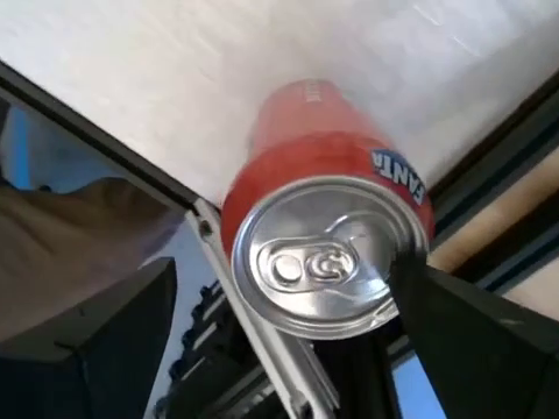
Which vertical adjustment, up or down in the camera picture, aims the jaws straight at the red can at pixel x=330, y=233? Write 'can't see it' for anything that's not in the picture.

Up.

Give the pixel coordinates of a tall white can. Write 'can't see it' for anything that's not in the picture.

can't see it

